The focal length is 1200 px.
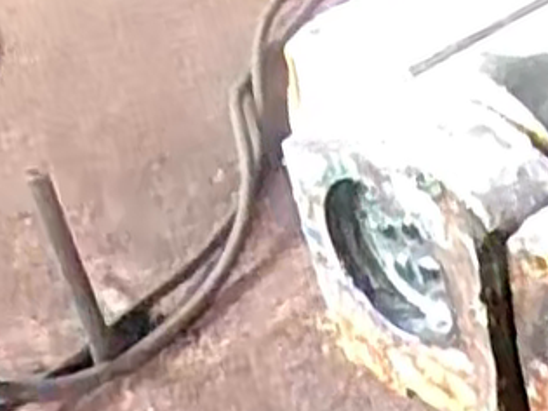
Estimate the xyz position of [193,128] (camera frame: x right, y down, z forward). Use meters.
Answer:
(-0.098, -0.097, 1.529)

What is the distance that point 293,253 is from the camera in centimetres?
126.3

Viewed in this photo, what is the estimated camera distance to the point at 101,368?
1.17m

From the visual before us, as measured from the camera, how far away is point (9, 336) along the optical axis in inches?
50.02

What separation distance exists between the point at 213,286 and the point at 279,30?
0.46 metres

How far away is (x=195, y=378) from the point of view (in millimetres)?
1157

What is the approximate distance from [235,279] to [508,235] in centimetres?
70.4

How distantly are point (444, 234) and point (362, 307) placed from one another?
0.14 m

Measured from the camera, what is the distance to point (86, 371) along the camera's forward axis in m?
1.17

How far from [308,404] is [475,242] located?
1.980 feet

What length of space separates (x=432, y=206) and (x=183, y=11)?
1.09 meters

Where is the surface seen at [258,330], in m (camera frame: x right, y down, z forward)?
(-0.014, 0.123, 1.204)

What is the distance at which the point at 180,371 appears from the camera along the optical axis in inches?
46.19

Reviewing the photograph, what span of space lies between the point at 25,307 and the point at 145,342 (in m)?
0.17

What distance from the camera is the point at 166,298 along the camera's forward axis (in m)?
1.24

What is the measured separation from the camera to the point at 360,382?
1.13 meters

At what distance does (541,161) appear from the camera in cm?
59.2

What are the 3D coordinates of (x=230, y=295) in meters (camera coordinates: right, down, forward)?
(-0.043, 0.091, 1.247)
